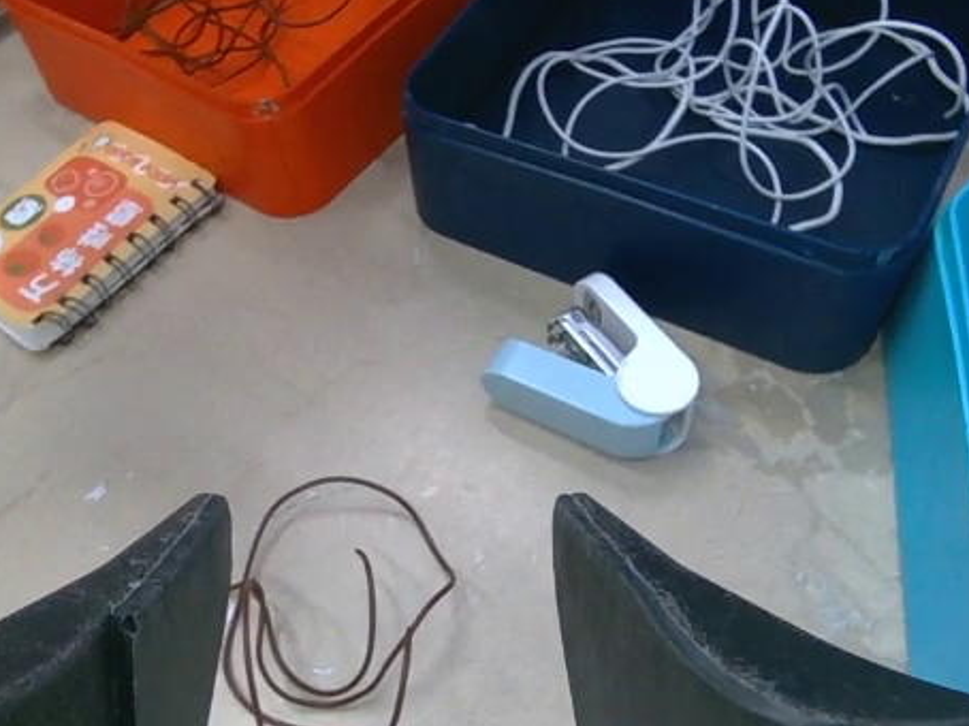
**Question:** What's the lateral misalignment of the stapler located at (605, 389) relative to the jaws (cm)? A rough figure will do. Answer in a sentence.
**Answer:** Measured sideways from the fingers, the position of the stapler located at (605, 389) is 7 cm to the right.

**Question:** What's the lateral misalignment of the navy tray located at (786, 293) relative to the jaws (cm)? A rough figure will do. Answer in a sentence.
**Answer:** Measured sideways from the fingers, the position of the navy tray located at (786, 293) is 12 cm to the right.

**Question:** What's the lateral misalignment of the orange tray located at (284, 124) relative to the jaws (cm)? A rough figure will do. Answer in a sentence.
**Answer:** Measured sideways from the fingers, the position of the orange tray located at (284, 124) is 4 cm to the left.

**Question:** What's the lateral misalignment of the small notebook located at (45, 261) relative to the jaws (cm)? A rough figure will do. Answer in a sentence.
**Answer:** Measured sideways from the fingers, the position of the small notebook located at (45, 261) is 14 cm to the left.

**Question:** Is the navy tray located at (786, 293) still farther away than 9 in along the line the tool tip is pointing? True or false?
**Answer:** False

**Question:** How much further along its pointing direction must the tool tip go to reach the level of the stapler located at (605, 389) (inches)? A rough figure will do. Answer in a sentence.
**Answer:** The forward distance from the fingertips along the gripper's pointing direction to the stapler located at (605, 389) is 4 in.

